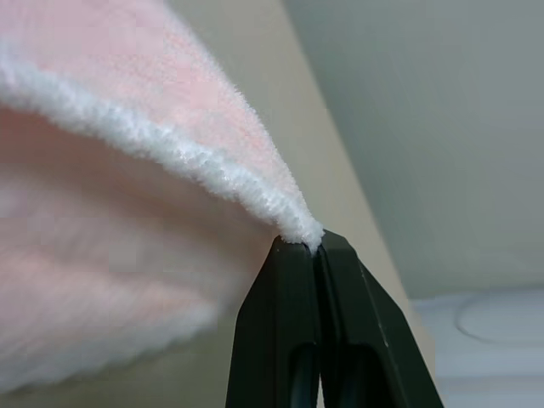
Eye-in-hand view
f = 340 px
What's the z-distance of the surface at (338, 387) from the camera? Use cm. Answer in a sentence. The photo places the surface at (338, 387) at a depth of 6.2 cm.
How far away does the surface at (290, 272) sit from the point where this was shot? Use cm. Answer in a sentence. Relative to the camera, the surface at (290, 272) sits at a depth of 7.1 cm.
Report the depth value at the surface at (288, 212). Use cm. Answer in a sentence. In this image, the depth of the surface at (288, 212) is roughly 7.9 cm.
